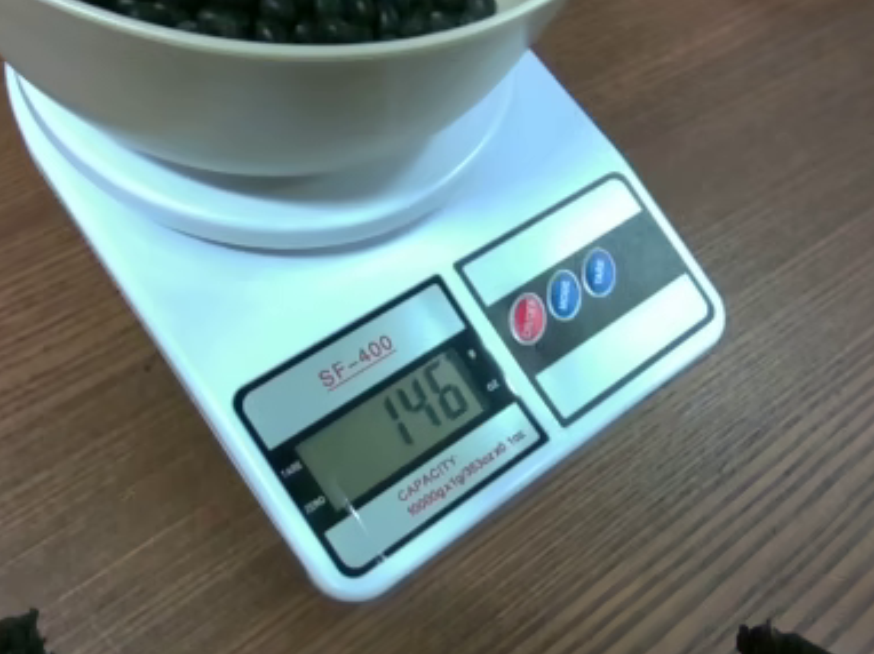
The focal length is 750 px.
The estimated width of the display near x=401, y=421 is 21 mm.
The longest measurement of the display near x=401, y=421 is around 49 mm.
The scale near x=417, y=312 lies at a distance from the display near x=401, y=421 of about 31 mm.
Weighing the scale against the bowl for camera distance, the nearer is the bowl.
